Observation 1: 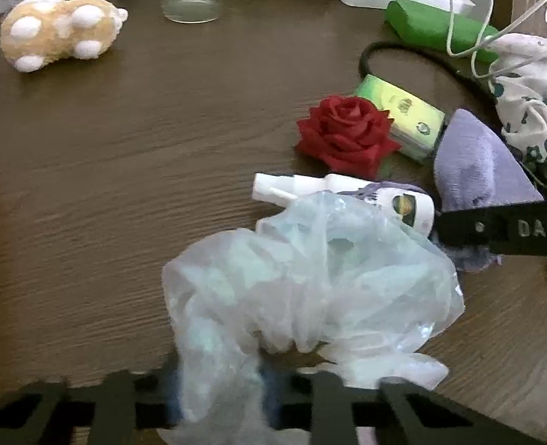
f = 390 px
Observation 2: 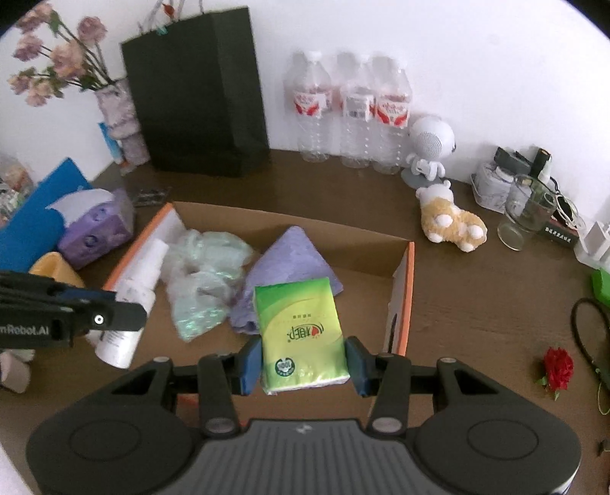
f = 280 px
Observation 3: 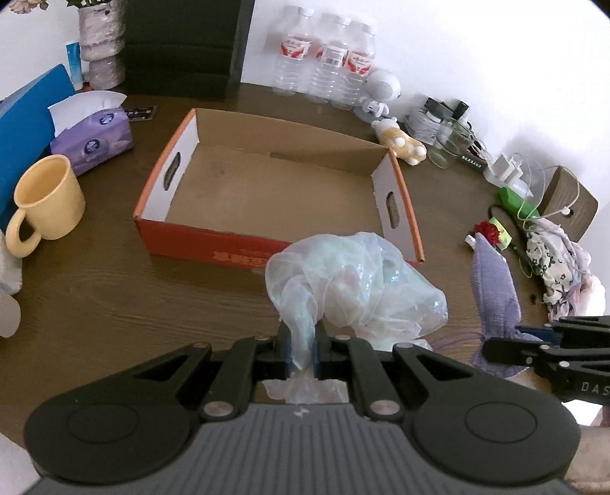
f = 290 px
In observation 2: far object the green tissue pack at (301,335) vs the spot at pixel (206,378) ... the green tissue pack at (301,335)
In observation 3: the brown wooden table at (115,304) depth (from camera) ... 27.6 cm
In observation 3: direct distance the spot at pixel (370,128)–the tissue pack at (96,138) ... 57.0 cm
